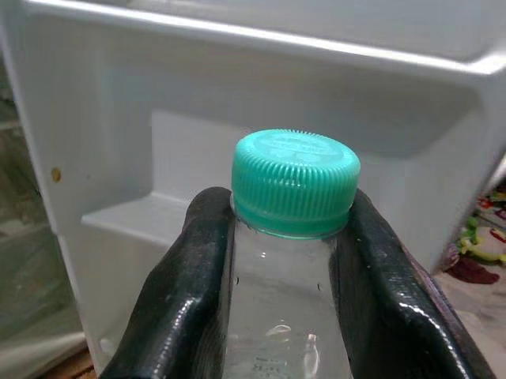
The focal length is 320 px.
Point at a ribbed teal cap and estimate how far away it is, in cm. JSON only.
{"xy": [294, 181], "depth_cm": 6.7}
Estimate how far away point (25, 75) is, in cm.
25.7
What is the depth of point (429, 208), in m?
0.233
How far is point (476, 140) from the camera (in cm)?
19.3
